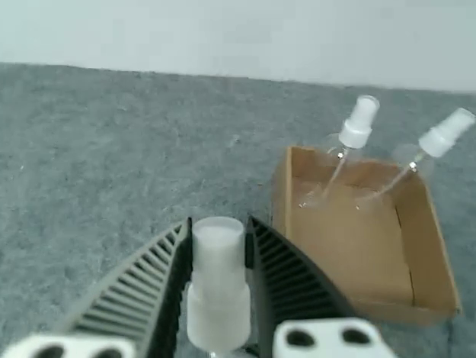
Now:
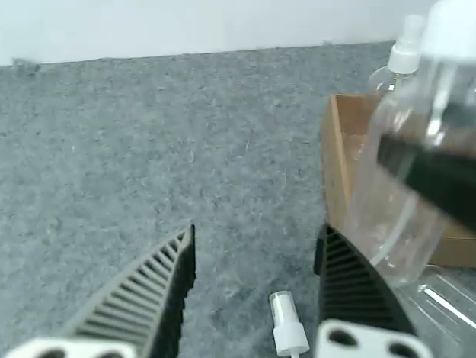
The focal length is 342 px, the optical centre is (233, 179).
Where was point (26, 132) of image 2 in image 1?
out of view
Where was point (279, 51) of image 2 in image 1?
[246, 82]
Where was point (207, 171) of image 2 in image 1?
[160, 207]
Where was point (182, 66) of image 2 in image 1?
[146, 85]
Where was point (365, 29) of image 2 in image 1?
[328, 72]
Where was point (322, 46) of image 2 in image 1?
[286, 83]
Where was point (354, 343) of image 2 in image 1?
on the gripper
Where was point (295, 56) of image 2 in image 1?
[260, 89]
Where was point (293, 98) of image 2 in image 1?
[253, 135]
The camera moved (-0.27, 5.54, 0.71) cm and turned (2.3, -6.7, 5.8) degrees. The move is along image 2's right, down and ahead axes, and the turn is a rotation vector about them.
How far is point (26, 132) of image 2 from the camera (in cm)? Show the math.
Match in image 1: out of view, so can't triangulate
Depth by eye ≈ 37.9 cm
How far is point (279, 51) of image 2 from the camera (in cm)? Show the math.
Match in image 1: (246, 82)
Lens distortion: small
With the camera's turn undone = (246, 82) rotated by (-2.3, 6.7, -5.8) degrees = (277, 93)
Shift in y = 93 − 51 = 42 px
Pixels from centre = 93 − 179 = -86 px
Depth = (focal length × move down − pixels from centre × move ahead) ÷ shift = (342 × 5.54 − (-86) × 0.71) ÷ 42 = (1894.68 − (-61.06)) ÷ 42 = 1955.74 ÷ 42 = 46.6 cm
